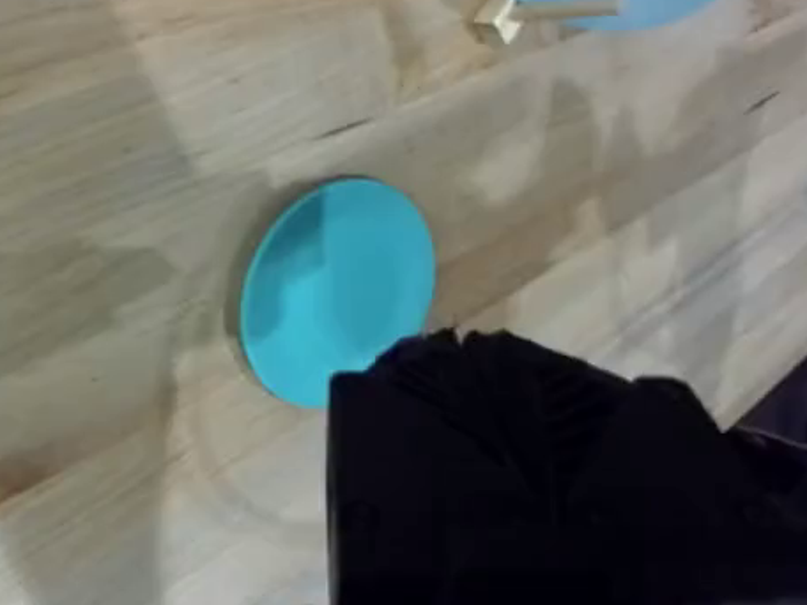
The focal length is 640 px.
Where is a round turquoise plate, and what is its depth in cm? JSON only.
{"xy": [337, 298], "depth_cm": 31.6}
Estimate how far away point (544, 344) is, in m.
0.437
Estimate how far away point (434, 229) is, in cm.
34.6
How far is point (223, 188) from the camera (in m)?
0.270
